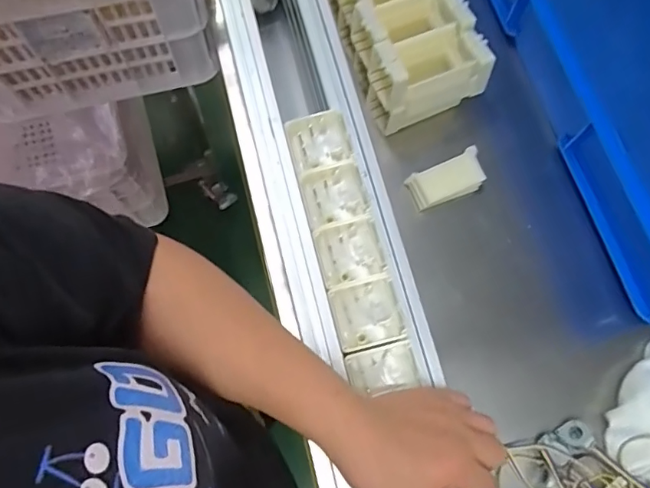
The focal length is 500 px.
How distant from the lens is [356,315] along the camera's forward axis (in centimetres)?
40.3

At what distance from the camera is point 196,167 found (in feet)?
4.29

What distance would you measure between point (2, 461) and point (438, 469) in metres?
0.24

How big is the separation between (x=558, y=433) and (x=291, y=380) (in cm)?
31.9

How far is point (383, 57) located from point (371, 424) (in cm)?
34.2

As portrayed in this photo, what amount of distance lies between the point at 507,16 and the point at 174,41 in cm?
44.5

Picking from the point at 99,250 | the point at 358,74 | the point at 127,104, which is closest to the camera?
the point at 99,250

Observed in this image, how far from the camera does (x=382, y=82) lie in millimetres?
532

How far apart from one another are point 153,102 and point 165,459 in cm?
139.9

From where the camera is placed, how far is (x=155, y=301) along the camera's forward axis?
321 millimetres

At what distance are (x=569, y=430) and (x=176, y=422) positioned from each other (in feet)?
1.36

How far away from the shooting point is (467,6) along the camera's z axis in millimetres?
558

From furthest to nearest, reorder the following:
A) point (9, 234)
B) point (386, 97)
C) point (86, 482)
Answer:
point (386, 97) → point (9, 234) → point (86, 482)

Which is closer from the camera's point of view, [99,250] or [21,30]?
[99,250]

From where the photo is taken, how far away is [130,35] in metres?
0.69

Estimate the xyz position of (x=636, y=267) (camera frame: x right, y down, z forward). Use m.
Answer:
(0.335, 0.025, 0.542)

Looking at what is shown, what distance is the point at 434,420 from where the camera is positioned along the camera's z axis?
0.33 meters

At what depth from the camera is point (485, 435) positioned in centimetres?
35.1

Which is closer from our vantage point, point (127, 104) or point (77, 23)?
point (77, 23)

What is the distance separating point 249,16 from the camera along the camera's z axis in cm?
49.6

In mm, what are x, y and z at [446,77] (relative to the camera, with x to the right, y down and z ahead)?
(127, -173, 526)

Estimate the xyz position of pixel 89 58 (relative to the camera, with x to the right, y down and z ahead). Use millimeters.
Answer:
(-331, -260, 708)

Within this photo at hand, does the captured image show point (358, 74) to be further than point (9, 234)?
Yes
